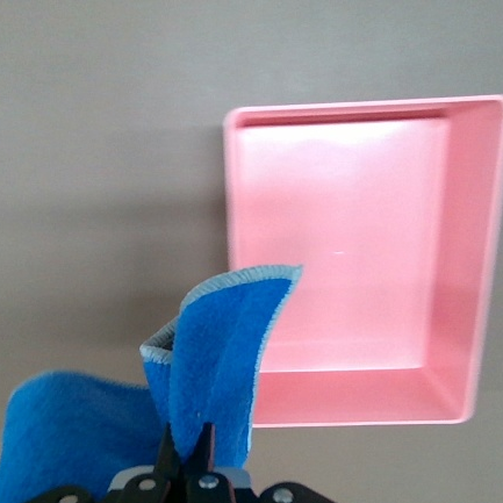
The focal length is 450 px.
Turned upside down by a half turn, would the image show the pink bin near (378,196) in its right half?
No
A hand reaching in from which edge of the photo is more likely to knock the pink bin near (378,196), left or right?
Right
